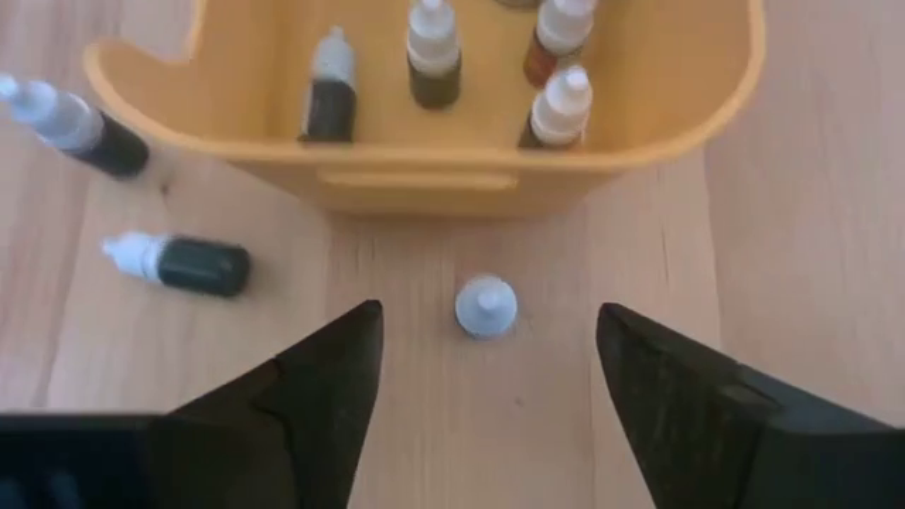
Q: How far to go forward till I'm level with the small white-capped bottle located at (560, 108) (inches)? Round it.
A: 2 inches
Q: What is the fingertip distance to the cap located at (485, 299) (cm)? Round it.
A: 2 centimetres
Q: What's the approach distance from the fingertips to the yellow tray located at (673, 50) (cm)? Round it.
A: 4 centimetres
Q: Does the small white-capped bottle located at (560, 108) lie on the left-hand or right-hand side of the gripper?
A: right
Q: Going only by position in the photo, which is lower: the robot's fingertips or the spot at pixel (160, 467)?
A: the spot at pixel (160, 467)
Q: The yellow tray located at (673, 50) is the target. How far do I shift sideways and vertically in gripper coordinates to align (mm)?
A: 49 millimetres right, 64 millimetres up
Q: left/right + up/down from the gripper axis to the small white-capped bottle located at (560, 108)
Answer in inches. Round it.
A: 1 inch right and 2 inches up
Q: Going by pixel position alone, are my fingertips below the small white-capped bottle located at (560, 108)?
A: yes
